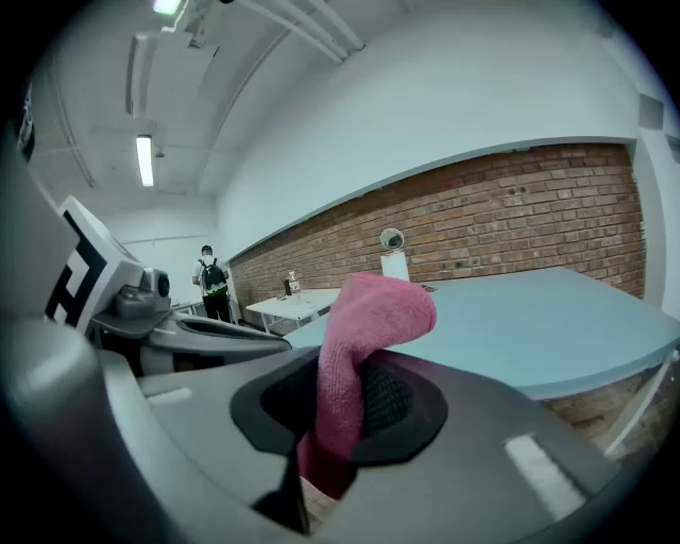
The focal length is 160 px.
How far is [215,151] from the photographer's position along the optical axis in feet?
6.174

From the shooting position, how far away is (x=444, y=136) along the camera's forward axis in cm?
62.7

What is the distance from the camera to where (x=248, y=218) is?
6.654 ft

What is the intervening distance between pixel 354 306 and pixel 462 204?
1.008m

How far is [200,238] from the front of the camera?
9.435ft

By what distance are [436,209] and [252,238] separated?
84.30 inches

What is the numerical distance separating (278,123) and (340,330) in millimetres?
2276

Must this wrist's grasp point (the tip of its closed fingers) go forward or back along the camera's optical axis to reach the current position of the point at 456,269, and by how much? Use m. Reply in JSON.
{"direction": "forward", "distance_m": 0.715}

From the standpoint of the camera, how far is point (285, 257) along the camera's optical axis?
179.7 centimetres

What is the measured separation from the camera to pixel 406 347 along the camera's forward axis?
0.330 metres

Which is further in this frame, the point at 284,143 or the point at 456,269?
the point at 284,143

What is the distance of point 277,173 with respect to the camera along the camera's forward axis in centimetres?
149.3

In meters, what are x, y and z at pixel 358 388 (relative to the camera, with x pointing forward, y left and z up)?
(0.078, -0.008, -0.068)

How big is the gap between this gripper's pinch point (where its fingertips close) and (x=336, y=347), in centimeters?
2.7

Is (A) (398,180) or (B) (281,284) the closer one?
(A) (398,180)

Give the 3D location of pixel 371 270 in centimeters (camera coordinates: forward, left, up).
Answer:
(116.0, -20.3, -2.1)

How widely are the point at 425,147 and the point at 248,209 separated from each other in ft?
7.332

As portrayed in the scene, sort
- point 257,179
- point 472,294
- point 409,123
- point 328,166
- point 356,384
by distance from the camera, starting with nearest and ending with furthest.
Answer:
point 356,384 → point 472,294 → point 409,123 → point 328,166 → point 257,179

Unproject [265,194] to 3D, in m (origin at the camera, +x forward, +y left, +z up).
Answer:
(1.683, 0.922, 0.854)

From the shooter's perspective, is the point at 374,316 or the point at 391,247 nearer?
the point at 374,316

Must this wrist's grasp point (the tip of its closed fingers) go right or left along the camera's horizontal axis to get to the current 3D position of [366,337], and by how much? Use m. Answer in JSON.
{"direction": "right", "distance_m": 0.019}

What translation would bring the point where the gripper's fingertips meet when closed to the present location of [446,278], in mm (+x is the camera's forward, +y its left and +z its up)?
(753, -622, -15)

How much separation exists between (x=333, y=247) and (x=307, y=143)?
95.9 centimetres

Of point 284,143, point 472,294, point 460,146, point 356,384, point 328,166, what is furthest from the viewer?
point 284,143

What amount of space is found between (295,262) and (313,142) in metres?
1.173

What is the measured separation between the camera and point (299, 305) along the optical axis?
39.52 inches

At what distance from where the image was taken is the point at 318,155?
1.144 m
